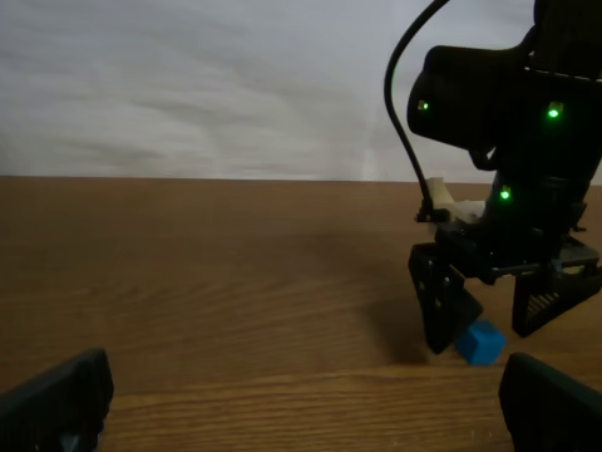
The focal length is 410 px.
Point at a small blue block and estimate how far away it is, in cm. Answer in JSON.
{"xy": [480, 343], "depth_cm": 33.9}
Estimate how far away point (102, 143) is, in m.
0.579
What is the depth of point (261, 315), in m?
0.376
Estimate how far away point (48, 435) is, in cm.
8.0
